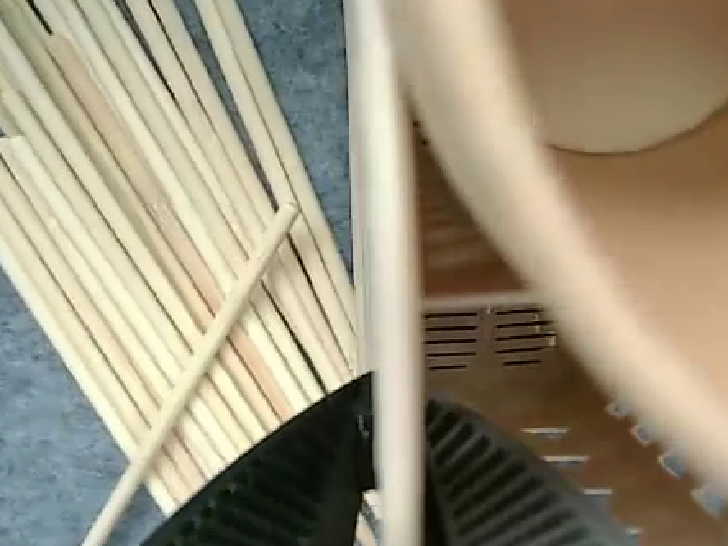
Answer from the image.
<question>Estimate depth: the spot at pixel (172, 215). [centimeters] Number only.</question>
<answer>22.4</answer>
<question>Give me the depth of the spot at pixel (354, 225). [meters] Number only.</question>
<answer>0.230</answer>
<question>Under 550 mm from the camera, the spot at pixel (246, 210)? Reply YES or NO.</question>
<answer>YES.</answer>
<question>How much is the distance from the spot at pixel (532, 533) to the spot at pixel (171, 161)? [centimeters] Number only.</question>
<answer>16.8</answer>
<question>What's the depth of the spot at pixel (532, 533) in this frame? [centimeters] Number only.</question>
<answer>8.9</answer>
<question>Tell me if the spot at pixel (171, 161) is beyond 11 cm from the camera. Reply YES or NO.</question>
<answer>YES.</answer>
